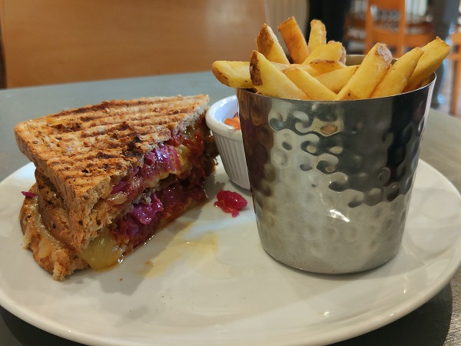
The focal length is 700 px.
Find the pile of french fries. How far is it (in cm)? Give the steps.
Location: (327, 68)
Opposite edges: (214, 65), (436, 68)
Apparent size = sqrt((436 - 214)^2 + (68 - 65)^2) = 222 px
Physical size ≈ 9.2 cm
Distance = focal length * physical size / apparent size = 700 * 9.2 / 222 = 29.0 cm
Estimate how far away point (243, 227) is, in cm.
36.4
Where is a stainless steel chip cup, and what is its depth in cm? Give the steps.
Location: (333, 176)
Opposite edges: (280, 261), (432, 81)
Apparent size = sqrt((432 - 280)^2 + (261 - 81)^2) = 236 px
Physical size ≈ 10.2 cm
Distance = focal length * physical size / apparent size = 700 * 10.2 / 236 = 30.3 cm
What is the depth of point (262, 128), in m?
0.304
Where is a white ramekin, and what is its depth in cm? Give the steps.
Location: (229, 140)
Opposite edges: (218, 101), (241, 187)
Apparent size = sqrt((241 - 218)^2 + (187 - 101)^2) = 89 px
Physical size ≈ 5.1 cm
Distance = focal length * physical size / apparent size = 700 * 5.1 / 89 = 40.1 cm
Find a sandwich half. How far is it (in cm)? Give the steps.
Location: (111, 177)
Opposite edges: (24, 237), (207, 108)
Apparent size = sqrt((207 - 24)^2 + (237 - 108)^2) = 224 px
Physical size ≈ 11.7 cm
Distance = focal length * physical size / apparent size = 700 * 11.7 / 224 = 36.6 cm
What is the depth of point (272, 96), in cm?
29.3
